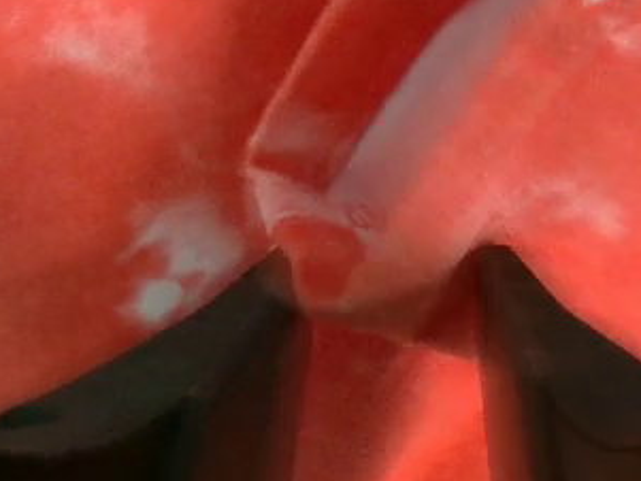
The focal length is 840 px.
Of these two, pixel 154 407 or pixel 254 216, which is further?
pixel 254 216

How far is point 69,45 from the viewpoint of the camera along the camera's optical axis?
0.486 ft

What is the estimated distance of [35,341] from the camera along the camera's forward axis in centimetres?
16.9

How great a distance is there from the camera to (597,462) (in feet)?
0.236

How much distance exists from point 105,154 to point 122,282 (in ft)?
0.086

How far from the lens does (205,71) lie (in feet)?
0.513

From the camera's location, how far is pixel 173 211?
0.545 ft

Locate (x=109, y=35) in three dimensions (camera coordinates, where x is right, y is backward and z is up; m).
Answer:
(-0.037, -0.149, 0.036)

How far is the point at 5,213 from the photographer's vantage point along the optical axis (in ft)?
0.515

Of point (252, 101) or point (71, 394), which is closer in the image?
point (71, 394)

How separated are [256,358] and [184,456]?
2.9 centimetres

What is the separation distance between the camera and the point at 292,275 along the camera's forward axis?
13.9 cm

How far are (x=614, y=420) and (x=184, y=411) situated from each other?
0.046 metres

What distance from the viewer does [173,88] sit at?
0.512ft

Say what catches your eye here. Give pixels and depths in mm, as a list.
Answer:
- trousers [58,32]: 147 mm

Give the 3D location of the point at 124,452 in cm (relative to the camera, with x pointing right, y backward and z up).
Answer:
(-1.7, -7.8, -1.8)

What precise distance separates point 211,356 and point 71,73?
0.228 feet
